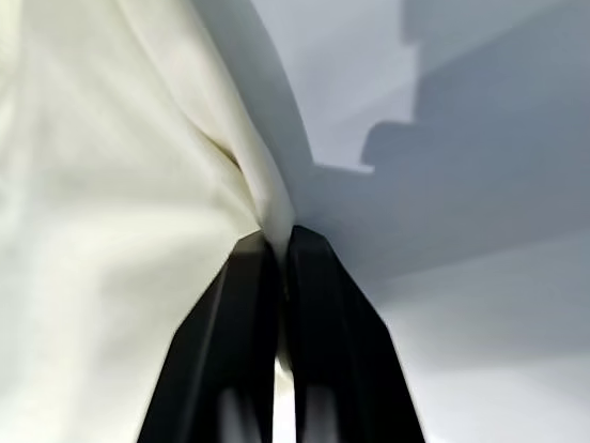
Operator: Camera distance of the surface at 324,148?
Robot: 8.5 centimeters
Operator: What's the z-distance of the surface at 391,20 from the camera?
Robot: 7.1 centimeters
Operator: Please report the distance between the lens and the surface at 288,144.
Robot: 8.7 centimeters
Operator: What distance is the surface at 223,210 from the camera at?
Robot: 9.4 centimeters
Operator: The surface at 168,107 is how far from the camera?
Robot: 9.5 centimeters
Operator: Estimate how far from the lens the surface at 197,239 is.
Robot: 9.9 centimeters
